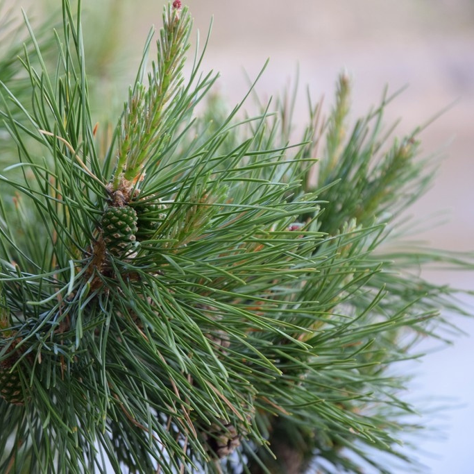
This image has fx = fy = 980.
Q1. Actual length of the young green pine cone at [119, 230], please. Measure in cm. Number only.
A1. 2.8

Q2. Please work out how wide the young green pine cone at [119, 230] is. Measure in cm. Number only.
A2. 2.0

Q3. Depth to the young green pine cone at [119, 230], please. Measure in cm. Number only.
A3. 54.2

